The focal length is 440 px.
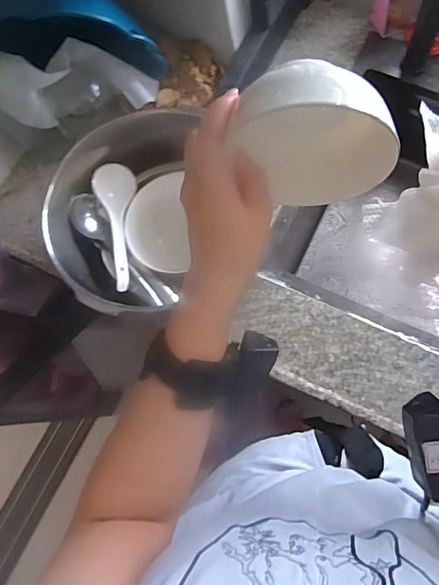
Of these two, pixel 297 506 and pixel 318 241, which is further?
pixel 318 241

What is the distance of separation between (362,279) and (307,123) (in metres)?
0.458

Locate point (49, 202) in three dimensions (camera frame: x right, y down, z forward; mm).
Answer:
(-170, -101, 501)

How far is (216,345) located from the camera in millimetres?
355

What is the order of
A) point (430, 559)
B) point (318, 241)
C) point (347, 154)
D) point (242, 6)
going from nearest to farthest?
1. point (430, 559)
2. point (347, 154)
3. point (242, 6)
4. point (318, 241)

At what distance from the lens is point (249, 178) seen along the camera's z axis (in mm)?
326

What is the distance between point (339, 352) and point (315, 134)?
0.283 meters

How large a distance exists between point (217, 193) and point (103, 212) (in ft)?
0.865

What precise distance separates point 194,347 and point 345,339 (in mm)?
269

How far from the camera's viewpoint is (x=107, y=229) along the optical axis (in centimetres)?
54.0

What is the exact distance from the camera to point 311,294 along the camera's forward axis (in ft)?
1.850

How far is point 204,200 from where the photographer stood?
31.2 cm

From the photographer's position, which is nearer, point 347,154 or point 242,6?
point 347,154

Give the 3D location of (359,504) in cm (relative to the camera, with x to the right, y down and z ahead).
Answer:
(10.9, 15.6, 34.4)

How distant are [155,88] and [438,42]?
44.6cm

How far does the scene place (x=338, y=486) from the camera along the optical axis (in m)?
0.360

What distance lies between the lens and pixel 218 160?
301 mm

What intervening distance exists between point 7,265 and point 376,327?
1.448ft

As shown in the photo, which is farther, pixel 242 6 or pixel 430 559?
pixel 242 6

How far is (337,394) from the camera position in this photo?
1.741ft

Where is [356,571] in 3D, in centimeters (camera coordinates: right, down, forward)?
(7.7, 14.7, 25.2)

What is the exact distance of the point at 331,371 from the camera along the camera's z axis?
0.540m

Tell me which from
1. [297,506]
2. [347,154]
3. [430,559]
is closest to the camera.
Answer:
[430,559]
